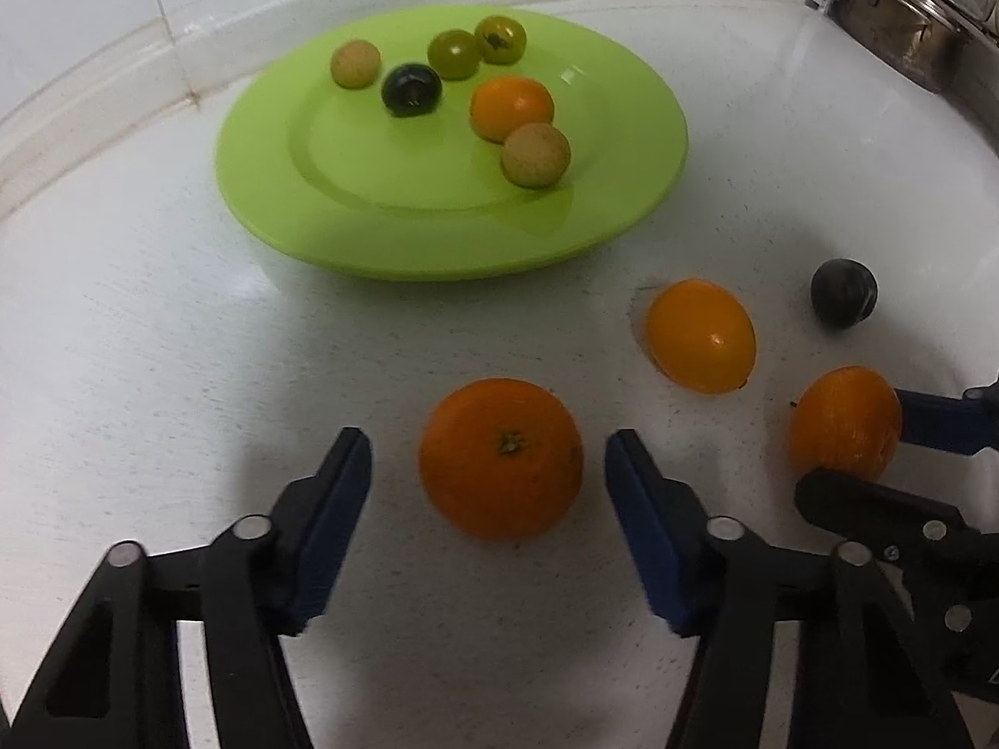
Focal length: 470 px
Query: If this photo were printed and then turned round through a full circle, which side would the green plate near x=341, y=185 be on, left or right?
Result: left
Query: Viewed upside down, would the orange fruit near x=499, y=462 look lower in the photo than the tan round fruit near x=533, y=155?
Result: no
